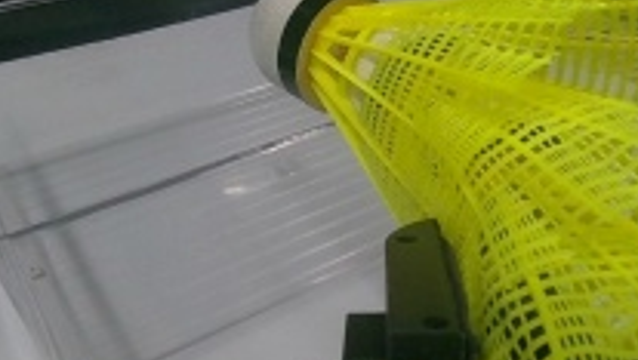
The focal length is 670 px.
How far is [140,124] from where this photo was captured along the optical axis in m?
0.371

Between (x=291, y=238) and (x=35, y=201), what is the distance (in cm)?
12.1

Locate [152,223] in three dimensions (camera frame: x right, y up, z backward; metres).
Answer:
(-0.050, -0.014, -0.210)

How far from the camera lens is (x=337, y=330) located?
254 millimetres

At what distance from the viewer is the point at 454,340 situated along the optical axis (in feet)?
0.240

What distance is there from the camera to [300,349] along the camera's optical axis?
249 millimetres

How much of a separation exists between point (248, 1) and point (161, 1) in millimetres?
47

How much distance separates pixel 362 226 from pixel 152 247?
0.362 ft

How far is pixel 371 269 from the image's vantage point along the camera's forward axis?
0.917 ft

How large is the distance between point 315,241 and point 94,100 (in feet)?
0.470

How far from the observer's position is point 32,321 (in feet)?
0.700

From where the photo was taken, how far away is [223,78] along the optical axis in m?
0.387

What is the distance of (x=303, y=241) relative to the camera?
0.294 metres

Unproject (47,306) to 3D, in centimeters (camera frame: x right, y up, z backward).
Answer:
(-8.1, -3.8, -20.9)

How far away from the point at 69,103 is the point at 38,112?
0.048 ft

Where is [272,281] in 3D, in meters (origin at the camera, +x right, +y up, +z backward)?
(-0.018, -0.042, -0.276)

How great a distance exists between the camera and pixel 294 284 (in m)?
0.274
